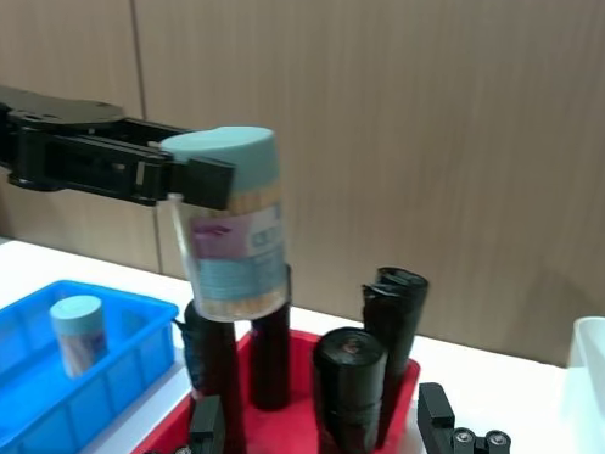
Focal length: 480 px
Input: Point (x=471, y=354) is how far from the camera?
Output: approx. 23.2 inches
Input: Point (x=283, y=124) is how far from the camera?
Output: approx. 24.2 inches
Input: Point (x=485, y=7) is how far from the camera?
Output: approx. 19.2 inches
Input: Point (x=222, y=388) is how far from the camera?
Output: approx. 14.2 inches
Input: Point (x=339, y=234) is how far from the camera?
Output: approx. 24.9 inches
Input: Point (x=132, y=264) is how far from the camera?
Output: approx. 31.5 inches
